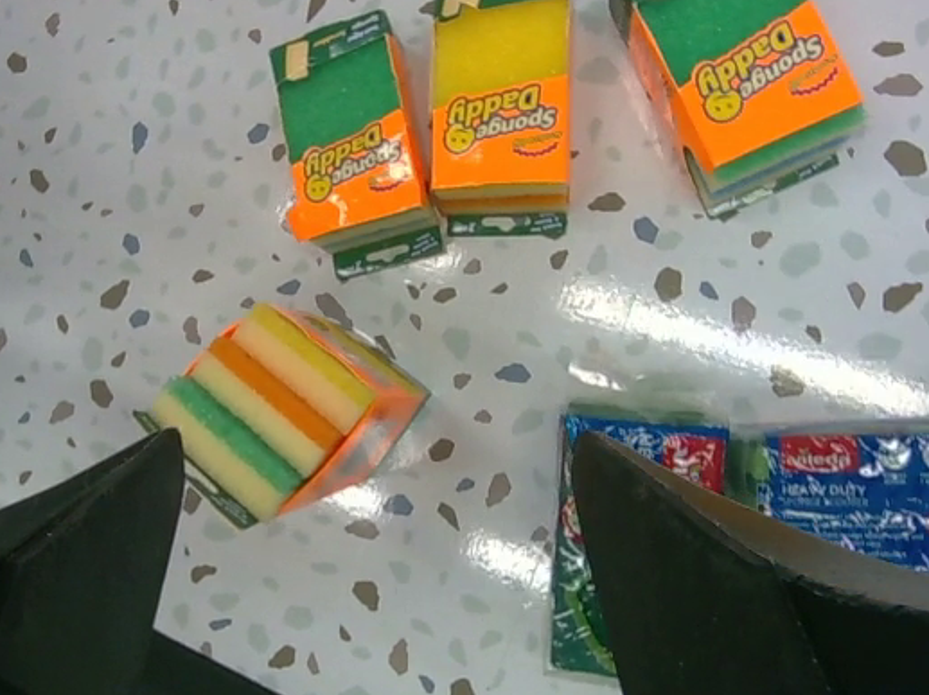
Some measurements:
[request] Would the layered sponge pack at 746,76 have a bigger row number than the blue pack at 865,492 in an image array where row 0 is the top?
[reply] No
[request] Seen through the back of a slide of this image, which side holds the blue pack at 865,492, right or left?
[reply] Left
